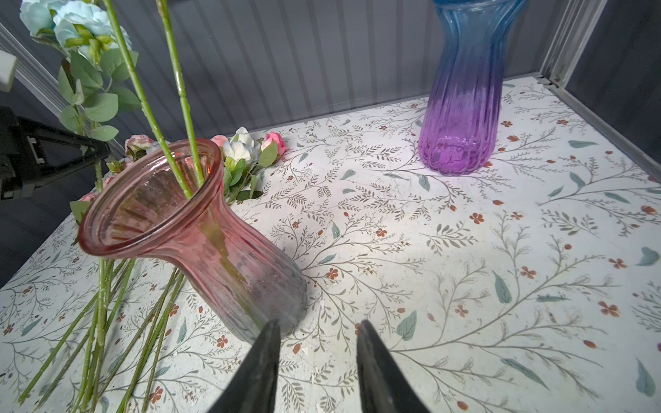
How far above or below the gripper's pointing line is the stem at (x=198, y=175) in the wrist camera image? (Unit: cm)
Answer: 2.3 up
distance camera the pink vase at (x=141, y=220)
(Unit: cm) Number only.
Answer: 18.0
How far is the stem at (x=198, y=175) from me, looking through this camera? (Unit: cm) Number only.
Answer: 17.9
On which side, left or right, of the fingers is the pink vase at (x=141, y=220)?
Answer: left
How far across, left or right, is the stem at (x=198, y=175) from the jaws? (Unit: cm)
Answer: 9.0 left
